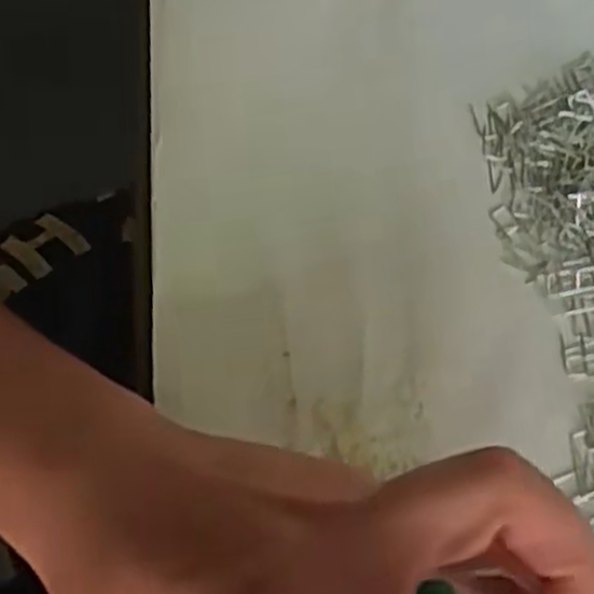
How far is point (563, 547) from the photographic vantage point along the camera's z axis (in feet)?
0.656

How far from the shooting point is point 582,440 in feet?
0.985

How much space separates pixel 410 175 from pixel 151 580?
0.176m

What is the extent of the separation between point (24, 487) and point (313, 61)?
7.45 inches

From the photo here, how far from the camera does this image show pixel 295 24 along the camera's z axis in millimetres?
341

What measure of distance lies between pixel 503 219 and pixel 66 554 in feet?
0.629

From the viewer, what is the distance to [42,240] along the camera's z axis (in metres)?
0.564

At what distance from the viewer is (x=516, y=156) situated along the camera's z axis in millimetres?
326

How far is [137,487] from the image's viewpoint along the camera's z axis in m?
0.236

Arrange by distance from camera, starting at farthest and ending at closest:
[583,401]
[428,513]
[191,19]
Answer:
[191,19] → [583,401] → [428,513]

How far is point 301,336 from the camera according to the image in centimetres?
30.6

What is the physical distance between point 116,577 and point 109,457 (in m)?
0.035

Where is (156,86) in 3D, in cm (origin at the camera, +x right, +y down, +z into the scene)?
(-5.5, -8.3, 32.7)

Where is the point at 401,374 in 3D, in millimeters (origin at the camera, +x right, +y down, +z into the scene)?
(37, 27, 303)

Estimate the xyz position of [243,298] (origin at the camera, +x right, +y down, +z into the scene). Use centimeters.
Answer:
(-1.9, 0.0, 30.8)

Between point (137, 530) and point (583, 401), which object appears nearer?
point (137, 530)

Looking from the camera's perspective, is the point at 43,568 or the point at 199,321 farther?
the point at 199,321

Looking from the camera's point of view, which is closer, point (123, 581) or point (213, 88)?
point (123, 581)

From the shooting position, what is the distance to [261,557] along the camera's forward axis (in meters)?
0.209

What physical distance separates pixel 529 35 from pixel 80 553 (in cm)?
25.5

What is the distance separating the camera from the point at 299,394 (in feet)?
0.992

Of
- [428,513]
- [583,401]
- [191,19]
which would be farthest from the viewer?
[191,19]

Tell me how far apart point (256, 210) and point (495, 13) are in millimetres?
132
